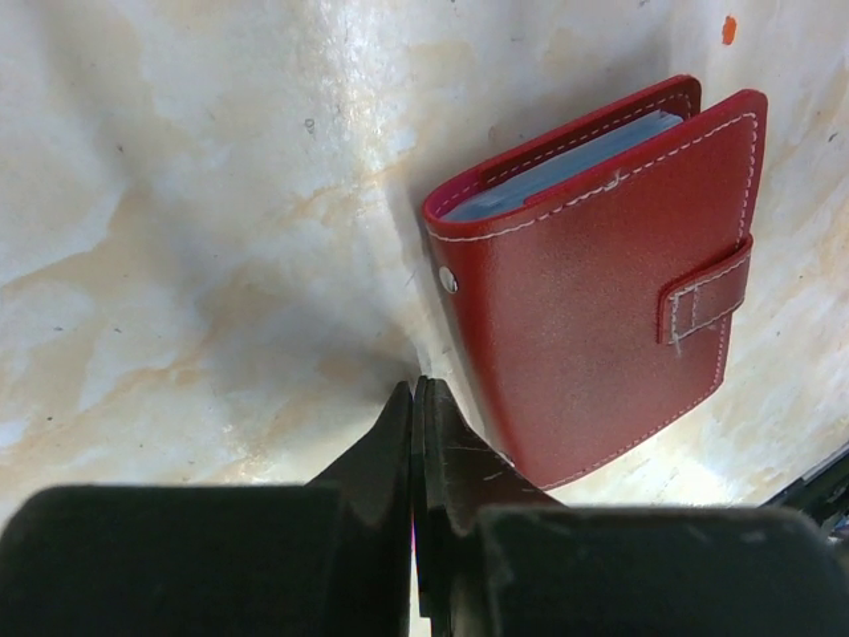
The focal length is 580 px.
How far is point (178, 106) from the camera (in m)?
0.093
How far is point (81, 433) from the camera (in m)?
0.112
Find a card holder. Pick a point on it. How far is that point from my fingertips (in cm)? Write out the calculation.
Where the fingertips would meet: at (423, 393), depth ~ 14.9 cm
Card holder: at (594, 278), depth ~ 12.7 cm
Forward = object depth - fingertip depth = 12.7 - 14.9 = -2.2 cm
Right of the fingertips ~ 3.8 cm
Down from the fingertips ~ -2.8 cm
Straight-line distance = sqrt(forward**2 + right**2 + down**2) = sqrt((-2.2)**2 + 3.8**2 + (-2.8)**2) = 5.2 cm
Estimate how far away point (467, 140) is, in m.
0.124
